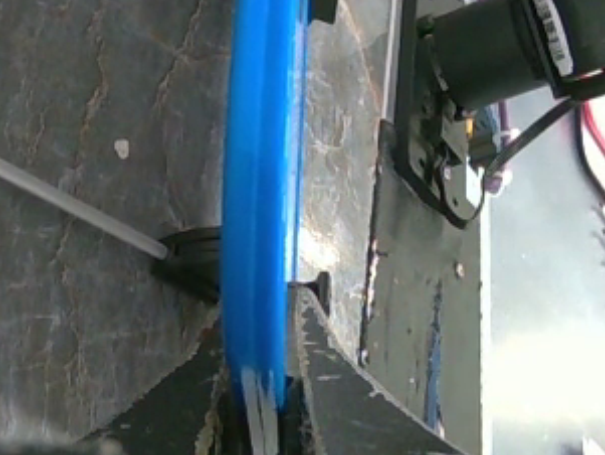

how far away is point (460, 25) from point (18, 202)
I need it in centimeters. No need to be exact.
I'd say 32 centimeters.
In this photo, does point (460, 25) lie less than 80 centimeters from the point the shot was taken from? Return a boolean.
True
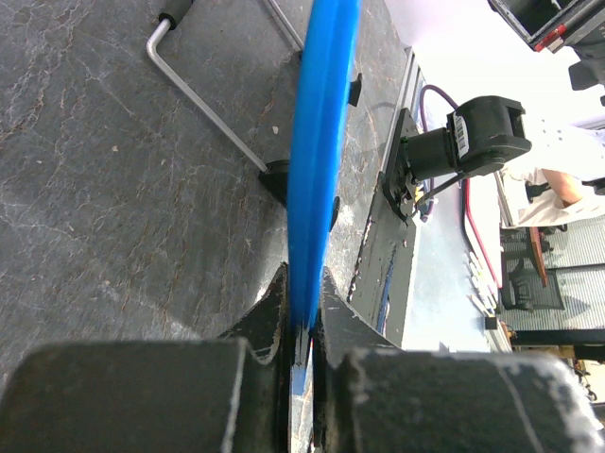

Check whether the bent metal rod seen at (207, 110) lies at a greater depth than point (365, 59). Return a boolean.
False
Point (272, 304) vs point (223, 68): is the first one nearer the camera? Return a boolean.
True
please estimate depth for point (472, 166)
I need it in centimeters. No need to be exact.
I'd estimate 45 centimeters.
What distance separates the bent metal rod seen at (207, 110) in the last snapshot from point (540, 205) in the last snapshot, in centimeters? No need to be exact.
~149 centimeters
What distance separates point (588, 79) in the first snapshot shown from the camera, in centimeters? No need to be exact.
Depth: 43 centimeters.
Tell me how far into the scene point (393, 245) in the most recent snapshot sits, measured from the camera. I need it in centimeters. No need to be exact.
44 centimeters.
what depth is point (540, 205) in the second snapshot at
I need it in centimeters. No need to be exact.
Depth: 139 centimeters.
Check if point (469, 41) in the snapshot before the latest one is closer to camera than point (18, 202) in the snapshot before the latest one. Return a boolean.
False
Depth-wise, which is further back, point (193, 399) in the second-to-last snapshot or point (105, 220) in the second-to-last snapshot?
Point (105, 220) in the second-to-last snapshot, by depth.
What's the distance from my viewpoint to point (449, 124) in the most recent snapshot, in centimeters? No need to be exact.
It's about 48 centimeters away.
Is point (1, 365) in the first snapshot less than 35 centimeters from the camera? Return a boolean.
True
